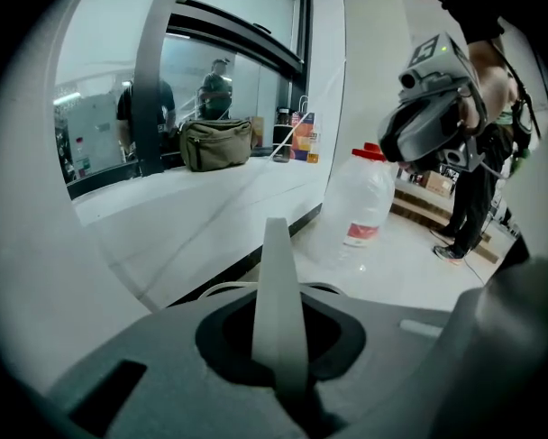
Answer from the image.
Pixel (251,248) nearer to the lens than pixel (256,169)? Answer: No
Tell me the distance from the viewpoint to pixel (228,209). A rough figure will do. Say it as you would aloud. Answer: Thirty-six centimetres
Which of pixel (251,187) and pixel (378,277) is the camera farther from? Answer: Pixel (378,277)
